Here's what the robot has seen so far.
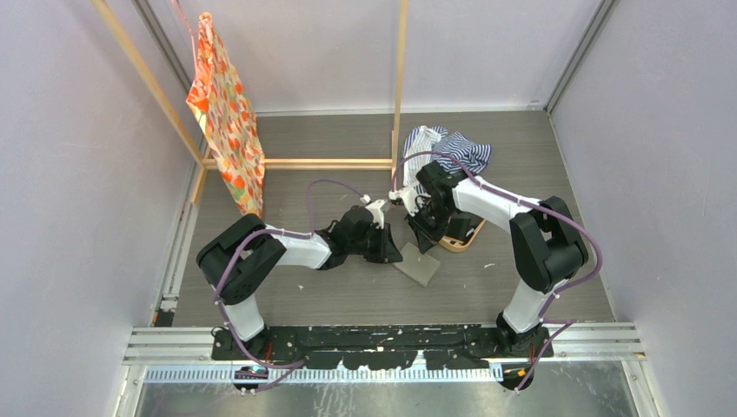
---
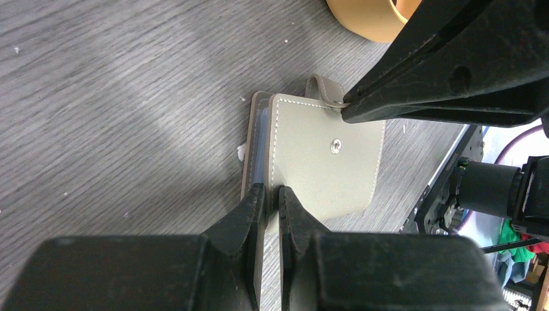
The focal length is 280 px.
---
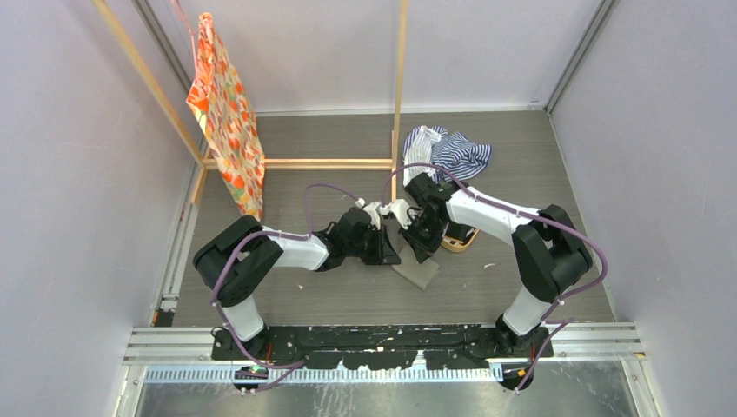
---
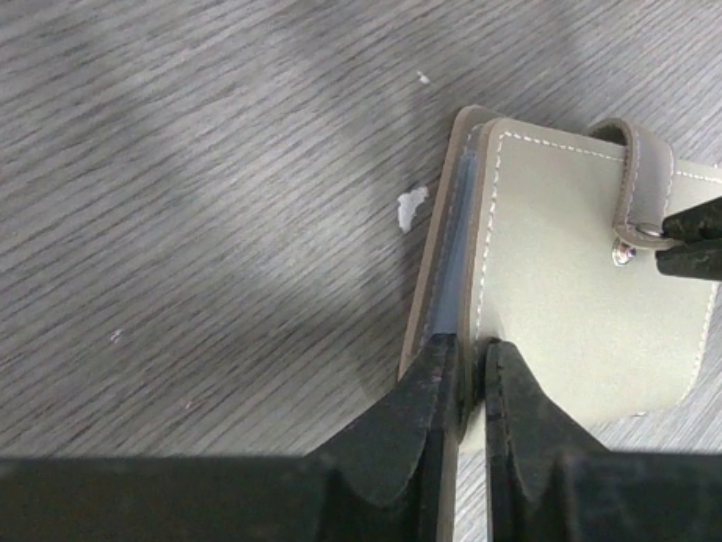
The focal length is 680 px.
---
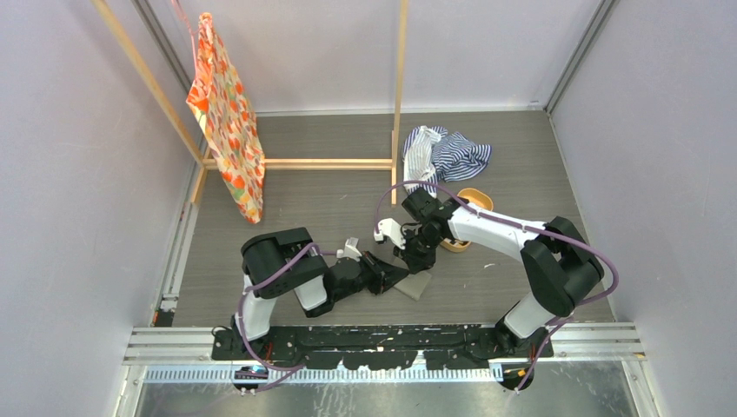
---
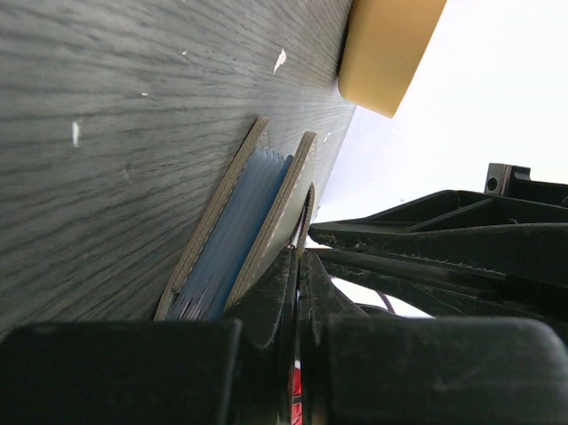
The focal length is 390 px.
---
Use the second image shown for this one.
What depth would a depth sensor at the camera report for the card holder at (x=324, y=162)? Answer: It's roughly 16.3 centimeters from the lens.
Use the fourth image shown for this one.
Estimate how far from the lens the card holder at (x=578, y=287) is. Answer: It's 15.7 centimeters away.
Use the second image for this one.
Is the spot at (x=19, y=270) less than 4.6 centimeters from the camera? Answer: nope
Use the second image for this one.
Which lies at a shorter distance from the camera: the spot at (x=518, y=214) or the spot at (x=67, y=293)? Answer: The spot at (x=67, y=293), by the look of it.
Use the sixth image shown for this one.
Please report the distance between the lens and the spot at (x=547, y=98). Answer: Estimated at 55.9 centimeters.
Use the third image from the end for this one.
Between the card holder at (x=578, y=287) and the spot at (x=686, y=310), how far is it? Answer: My estimate is 4.9 centimeters.
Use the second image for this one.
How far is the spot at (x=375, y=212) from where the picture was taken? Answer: That's 25.4 centimeters.
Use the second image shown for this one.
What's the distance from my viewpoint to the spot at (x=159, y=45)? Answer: 11.6 centimeters.
